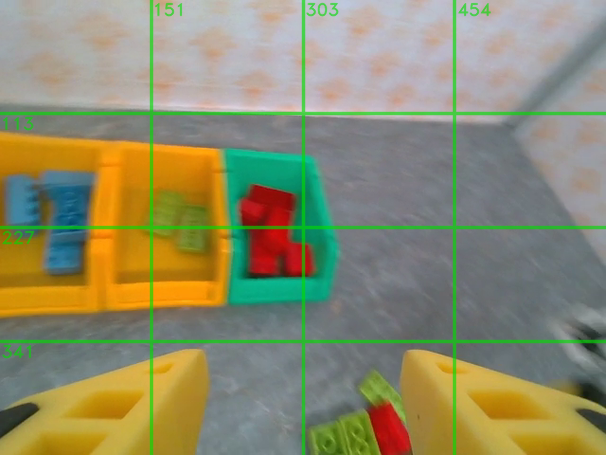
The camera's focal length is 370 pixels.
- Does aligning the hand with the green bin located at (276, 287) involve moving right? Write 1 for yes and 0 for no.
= 0
